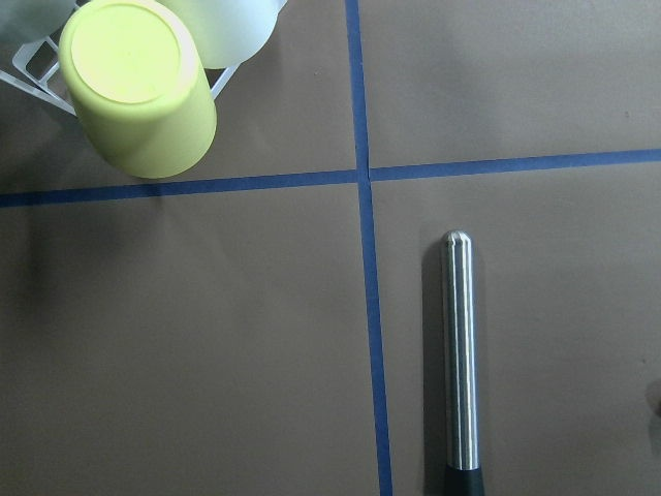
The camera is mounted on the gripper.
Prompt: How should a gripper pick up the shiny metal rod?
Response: Close the fingers across its narrow width and hold it firmly, since the smooth metal may slip.

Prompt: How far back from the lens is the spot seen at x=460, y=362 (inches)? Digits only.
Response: 13.7

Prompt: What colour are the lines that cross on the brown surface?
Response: The crossing lines are blue.

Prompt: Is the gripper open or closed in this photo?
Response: It can't be told, because no gripper fingers or jaws are clearly in view.

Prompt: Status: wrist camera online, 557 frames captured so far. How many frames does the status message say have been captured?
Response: 557 frames

